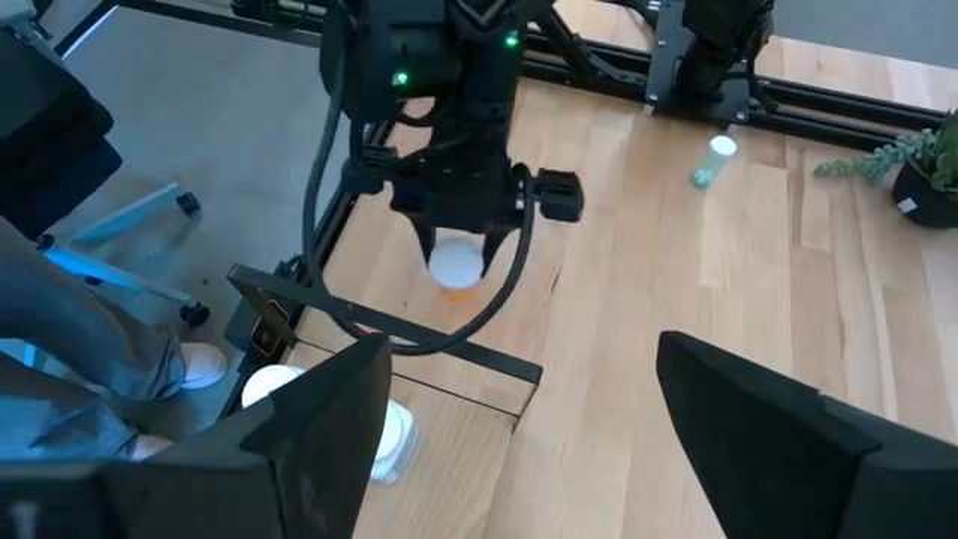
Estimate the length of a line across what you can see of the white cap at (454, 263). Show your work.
Actual size: about 4.4 cm
Edges: (430, 263), (482, 263)
Size in pixels = 482 - 430 = 52 px
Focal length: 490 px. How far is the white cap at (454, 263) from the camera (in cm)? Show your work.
Distance from the camera = focal length * actual size / size in pixels = 490 * 4.4 / 52 = 41.5 cm
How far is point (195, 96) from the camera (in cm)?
173.1
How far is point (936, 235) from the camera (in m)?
0.54
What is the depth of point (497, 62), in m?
0.30
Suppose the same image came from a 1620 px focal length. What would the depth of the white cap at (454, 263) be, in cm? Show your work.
Distance from the camera = focal length * actual size / size in pixels = 1620 * 4.4 / 52 = 137.1 cm
